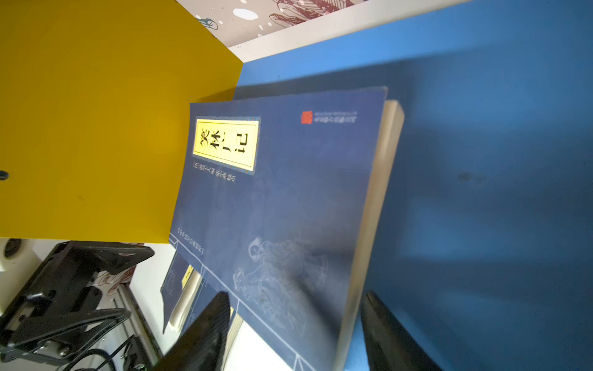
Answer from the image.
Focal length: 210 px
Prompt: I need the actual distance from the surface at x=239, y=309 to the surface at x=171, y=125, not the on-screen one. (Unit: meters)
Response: 0.161 meters

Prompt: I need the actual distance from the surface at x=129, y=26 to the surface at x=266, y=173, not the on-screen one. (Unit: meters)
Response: 0.158 meters

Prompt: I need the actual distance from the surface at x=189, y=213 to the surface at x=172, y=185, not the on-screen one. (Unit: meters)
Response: 0.038 meters

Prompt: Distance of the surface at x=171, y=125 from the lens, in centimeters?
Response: 19.3 centimeters

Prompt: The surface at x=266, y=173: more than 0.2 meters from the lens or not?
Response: No

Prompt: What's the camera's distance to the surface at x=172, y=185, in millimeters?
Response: 203 millimeters

